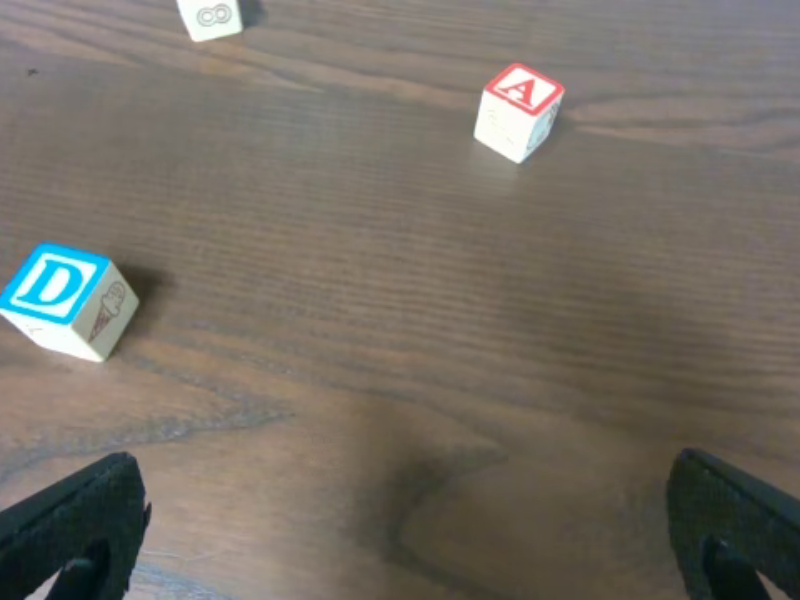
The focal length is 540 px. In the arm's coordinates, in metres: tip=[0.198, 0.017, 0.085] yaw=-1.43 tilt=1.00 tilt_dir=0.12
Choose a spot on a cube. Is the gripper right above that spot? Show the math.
Cube: pixel (65, 300)
Spot straight below the gripper: (386, 566)
Error right in the picture ~ -0.115 m
Error up in the picture ~ 0.079 m
Picture right, in the arm's axes = (cos(yaw), sin(yaw)) = (cos(-1.43), sin(-1.43)) = (0.140, -0.990)
Picture up, in the arm's axes = (-sin(yaw), cos(yaw)) = (0.990, 0.140)
Move = error right * picture right + error up * picture up = -0.115 * (0.140, -0.990) + 0.079 * (0.990, 0.140) = (0.062, 0.125) m
New position = tip + move = (0.198, 0.017) + (0.062, 0.125) = (0.260, 0.142) m
Distance to move = sqrt(0.062**2 + 0.125**2) = 0.140 m
Lined up (within 0.02 m)? 0.140 >= 0.02, so no
